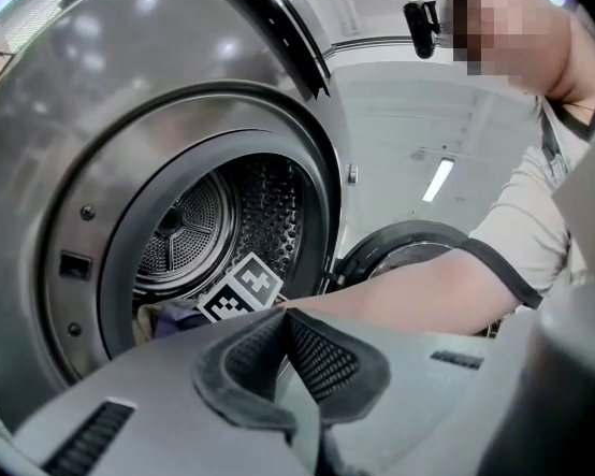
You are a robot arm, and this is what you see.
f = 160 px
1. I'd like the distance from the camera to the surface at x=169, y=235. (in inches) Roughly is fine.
19 inches
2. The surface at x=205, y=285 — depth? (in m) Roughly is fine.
0.59 meters
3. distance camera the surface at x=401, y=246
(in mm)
362 millimeters
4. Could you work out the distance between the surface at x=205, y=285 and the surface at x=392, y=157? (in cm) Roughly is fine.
316 centimeters
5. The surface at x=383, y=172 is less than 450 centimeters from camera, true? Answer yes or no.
yes
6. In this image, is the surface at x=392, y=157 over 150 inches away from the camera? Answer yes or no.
no
